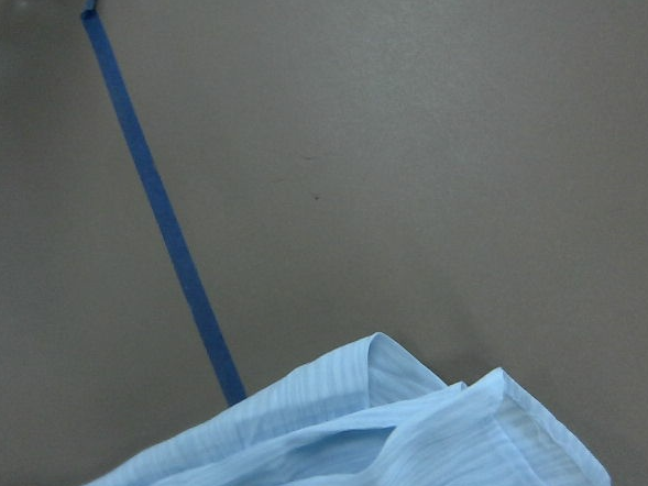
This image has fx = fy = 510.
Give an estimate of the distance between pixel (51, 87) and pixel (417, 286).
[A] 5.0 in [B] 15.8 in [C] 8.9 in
[C]
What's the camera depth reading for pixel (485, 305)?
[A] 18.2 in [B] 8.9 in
[B]
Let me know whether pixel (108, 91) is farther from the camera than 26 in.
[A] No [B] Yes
[A]
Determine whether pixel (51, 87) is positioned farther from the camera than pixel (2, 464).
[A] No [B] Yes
[B]
